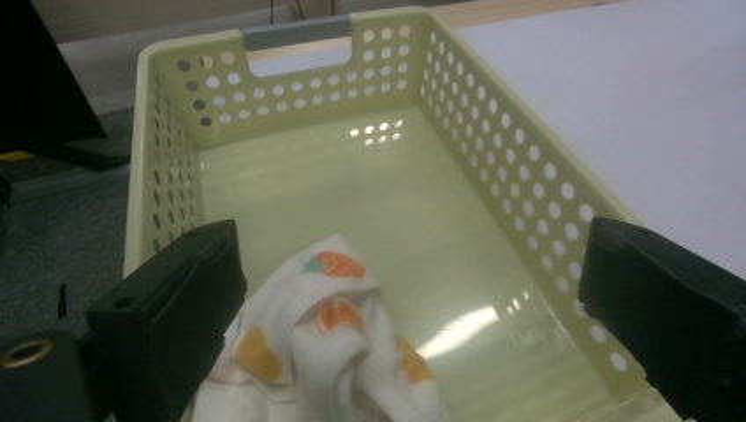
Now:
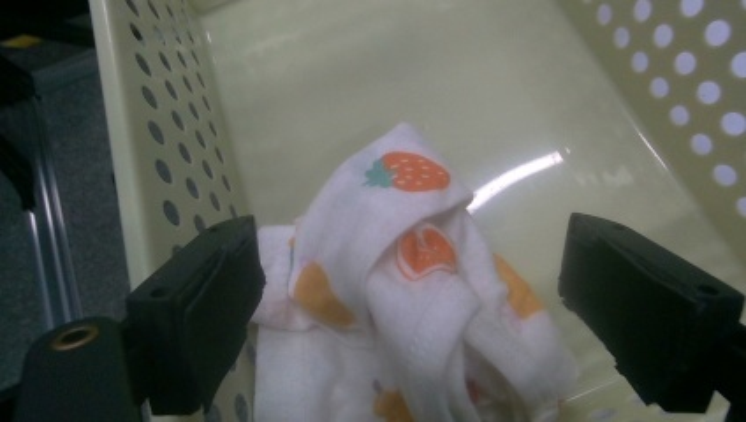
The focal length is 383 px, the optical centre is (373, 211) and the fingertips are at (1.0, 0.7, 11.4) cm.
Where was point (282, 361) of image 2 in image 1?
[217, 405]
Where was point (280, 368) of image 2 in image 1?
[214, 410]
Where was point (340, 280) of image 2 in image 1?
[273, 334]
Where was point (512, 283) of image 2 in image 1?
[408, 355]
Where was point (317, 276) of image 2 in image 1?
[257, 336]
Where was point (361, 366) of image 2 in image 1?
[282, 417]
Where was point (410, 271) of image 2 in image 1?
[325, 327]
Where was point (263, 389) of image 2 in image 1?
out of view
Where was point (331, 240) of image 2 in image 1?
[271, 308]
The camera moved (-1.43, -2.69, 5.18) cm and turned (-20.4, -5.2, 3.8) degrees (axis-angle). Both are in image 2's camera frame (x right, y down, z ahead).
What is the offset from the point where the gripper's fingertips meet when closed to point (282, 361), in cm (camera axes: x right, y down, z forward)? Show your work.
Match in image 1: (217, 405)
Lens distortion: small
Corrected for the turn = (217, 405) rotated by (20.4, 5.2, -3.8) degrees = (277, 259)
Shift in y = 259 − 361 = -102 px
Pixels from centre = 259 − 211 = 48 px
Depth = (focal length × move down − pixels from centre × move ahead) / shift = (383 × (-2.69) − 48 × 5.18) / (-102) = (-1030.27 − 248.64) / (-102) = -1278.91 / (-102) = 12.5 cm
Right of the camera = (x − centre x) × depth / focal length = (282 − 373) × 12.5 / 383 = -3.0 cm
Down from the camera = (y − centre y) × depth / focal length = (361 − 211) × 12.5 / 383 = 4.9 cm
Offset = (right, down, depth) − fingertips = (-3.0, 4.9, 12.5) − (1.0, 0.7, 11.4) = (-4.0, 4.2, 1.1) cm
Between the fingers? no
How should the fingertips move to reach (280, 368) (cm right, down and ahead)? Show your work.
Match in image 1: (214, 410)
Lens distortion: small
Corrected for the turn = (214, 410) rotated by (20.4, 5.2, -3.8) degrees = (276, 263)
Shift in y = 263 − 368 = -105 px
Pixels from centre = 263 − 211 = 52 px
Depth = (focal length × move down − pixels from centre × move ahead) / shift = (383 × (-2.69) − 52 × 5.18) / (-105) = (-1030.27 − 269.36) / (-105) = -1299.63 / (-105) = 12.4 cm
Right of the camera = (x − centre x) × depth / focal length = (280 − 373) × 12.4 / 383 = -3.0 cm
Down from the camera = (y − centre y) × depth / focal length = (368 − 211) × 12.4 / 383 = 5.1 cm
Offset = (right, down, depth) − fingertips = (-3.0, 5.1, 12.4) − (1.0, 0.7, 11.4) = (-4.0, 4.4, 1.0) cm
Between the fingers? no
